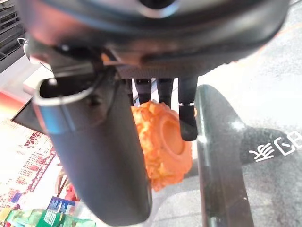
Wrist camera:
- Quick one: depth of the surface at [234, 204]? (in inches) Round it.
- 6 in.
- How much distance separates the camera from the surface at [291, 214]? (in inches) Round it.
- 4 in.
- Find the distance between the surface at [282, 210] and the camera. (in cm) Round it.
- 12 cm.
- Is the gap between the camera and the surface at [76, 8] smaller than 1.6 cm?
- No.
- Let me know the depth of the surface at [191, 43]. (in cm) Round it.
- 5 cm.
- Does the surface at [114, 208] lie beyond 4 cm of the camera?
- Yes.
